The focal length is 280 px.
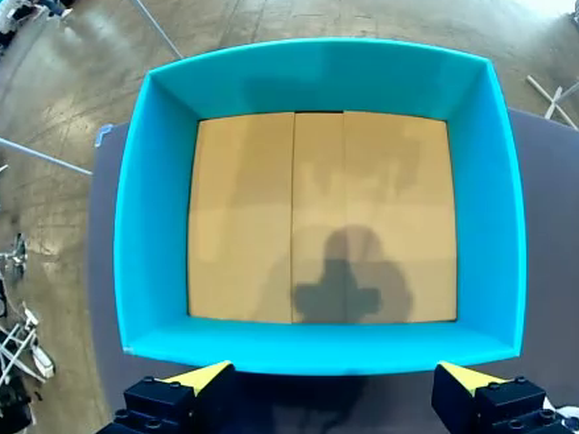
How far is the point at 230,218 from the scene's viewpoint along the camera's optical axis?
360 millimetres

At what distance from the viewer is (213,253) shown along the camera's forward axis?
0.36m

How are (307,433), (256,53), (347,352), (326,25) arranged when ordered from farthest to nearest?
(326,25) > (307,433) > (256,53) > (347,352)

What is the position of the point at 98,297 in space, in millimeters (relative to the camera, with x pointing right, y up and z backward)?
(-341, -119, -390)

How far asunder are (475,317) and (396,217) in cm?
15.5

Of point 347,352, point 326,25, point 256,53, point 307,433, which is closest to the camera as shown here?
point 347,352

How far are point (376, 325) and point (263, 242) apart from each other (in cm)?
17.3

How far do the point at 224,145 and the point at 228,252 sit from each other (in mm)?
147

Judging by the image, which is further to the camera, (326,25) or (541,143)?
(326,25)

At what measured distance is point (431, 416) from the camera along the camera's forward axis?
10.86 inches

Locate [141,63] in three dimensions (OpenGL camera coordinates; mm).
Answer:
(-1056, 1087, -1528)

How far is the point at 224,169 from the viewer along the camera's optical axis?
372 millimetres

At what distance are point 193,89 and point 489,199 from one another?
1.178ft

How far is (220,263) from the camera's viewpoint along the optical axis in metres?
0.35

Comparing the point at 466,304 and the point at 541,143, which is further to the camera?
the point at 541,143

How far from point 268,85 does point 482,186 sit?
0.27m

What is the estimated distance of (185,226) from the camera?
36.5 cm

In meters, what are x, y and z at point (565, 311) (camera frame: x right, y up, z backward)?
(0.434, -0.133, -0.260)

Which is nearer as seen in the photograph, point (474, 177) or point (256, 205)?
point (474, 177)

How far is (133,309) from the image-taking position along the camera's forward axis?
9.49 inches

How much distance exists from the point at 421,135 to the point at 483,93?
11.9 centimetres

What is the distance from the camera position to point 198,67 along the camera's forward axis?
269 millimetres

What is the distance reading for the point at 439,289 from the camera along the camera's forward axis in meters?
0.30
